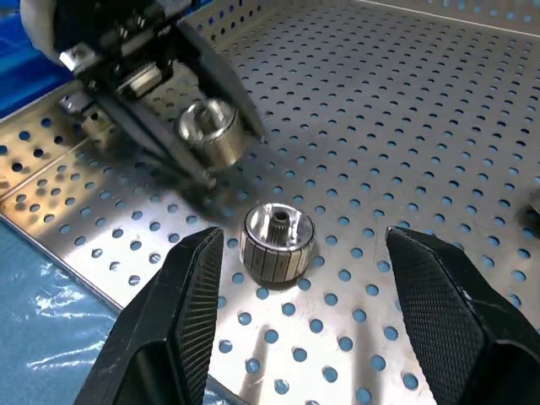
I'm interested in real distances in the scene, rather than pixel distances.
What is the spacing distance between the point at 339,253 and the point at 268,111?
131mm

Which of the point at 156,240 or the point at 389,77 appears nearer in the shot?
the point at 156,240

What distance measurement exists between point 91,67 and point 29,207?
0.334 feet

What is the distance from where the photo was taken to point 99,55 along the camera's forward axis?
0.159 m

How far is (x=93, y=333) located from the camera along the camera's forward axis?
0.150 m

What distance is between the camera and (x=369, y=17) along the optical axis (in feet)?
1.154

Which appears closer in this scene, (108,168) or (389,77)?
(108,168)

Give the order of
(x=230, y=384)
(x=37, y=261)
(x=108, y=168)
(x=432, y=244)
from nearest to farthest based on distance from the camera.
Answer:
1. (x=432, y=244)
2. (x=230, y=384)
3. (x=37, y=261)
4. (x=108, y=168)

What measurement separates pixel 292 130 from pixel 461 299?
0.631 feet

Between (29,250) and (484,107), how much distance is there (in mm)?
325

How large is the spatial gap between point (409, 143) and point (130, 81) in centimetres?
18.2

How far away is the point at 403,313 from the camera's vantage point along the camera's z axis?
0.094 meters

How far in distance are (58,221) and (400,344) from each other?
199 mm

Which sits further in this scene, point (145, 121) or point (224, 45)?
point (224, 45)

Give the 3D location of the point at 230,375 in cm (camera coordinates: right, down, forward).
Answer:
(-1.5, 7.6, 14.5)

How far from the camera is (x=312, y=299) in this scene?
0.165 m

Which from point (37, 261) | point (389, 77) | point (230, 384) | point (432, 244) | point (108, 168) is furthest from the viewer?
point (389, 77)

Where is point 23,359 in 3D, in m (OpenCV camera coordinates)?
(-0.107, 0.069, 0.144)

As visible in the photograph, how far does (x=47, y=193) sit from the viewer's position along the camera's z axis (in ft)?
0.687

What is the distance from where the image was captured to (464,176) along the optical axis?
21.0 cm

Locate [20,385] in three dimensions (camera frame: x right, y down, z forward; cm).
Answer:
(-10.3, 7.6, 13.7)

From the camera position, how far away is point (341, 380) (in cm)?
14.3

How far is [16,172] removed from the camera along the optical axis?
21.1cm
